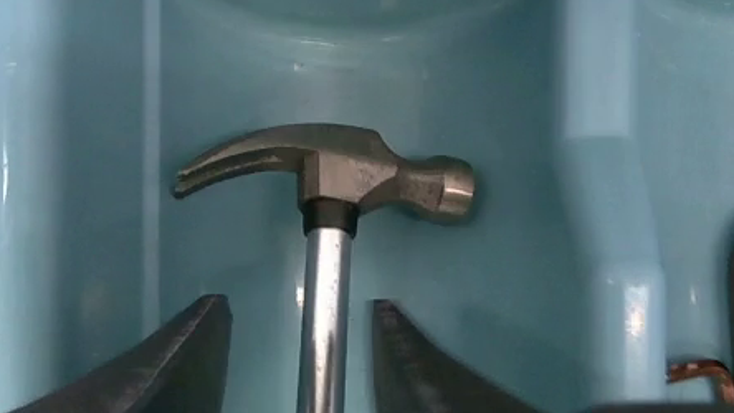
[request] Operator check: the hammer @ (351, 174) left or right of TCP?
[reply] Right.
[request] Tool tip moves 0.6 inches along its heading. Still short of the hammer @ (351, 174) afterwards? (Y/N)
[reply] Y.
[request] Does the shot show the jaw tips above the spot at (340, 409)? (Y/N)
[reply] Y.
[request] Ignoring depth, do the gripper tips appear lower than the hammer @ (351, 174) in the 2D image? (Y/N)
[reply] Y.
